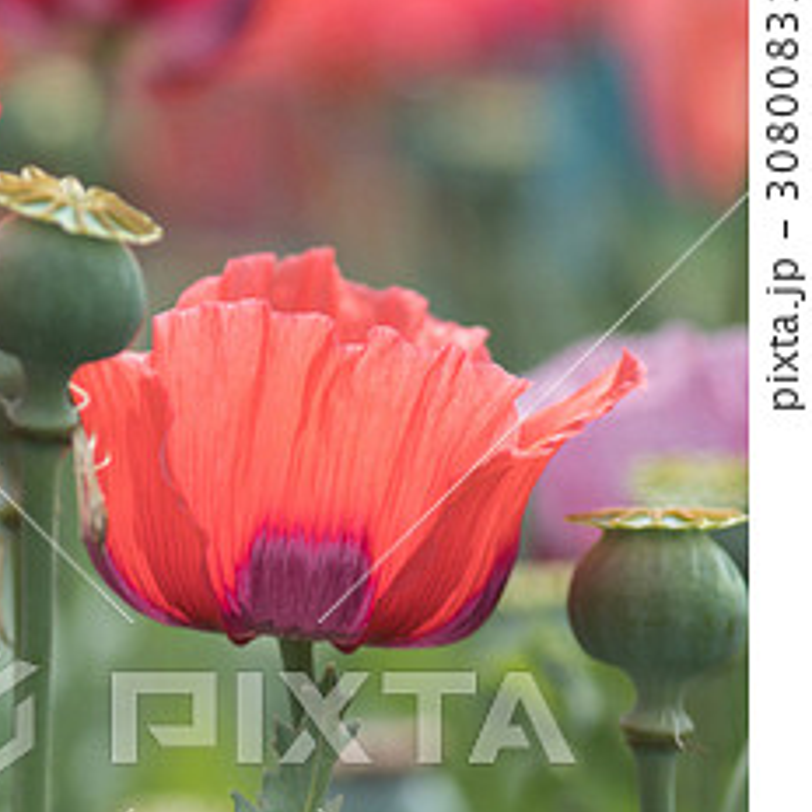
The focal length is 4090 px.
how wide the red poppy flower at [316, 460] is? Use a full sentence. -> The span of the red poppy flower at [316, 460] from edge to edge is 9.0 cm.
Any idea how wide the green seed pod at [659, 607] is? Use a full sentence. -> A grasp on the green seed pod at [659, 607] requires a jaw opening of about 3.2 cm.
please estimate depth for the red poppy flower at [316, 460]
Use a full sentence. -> From the lens, the red poppy flower at [316, 460] is about 73.0 cm away.
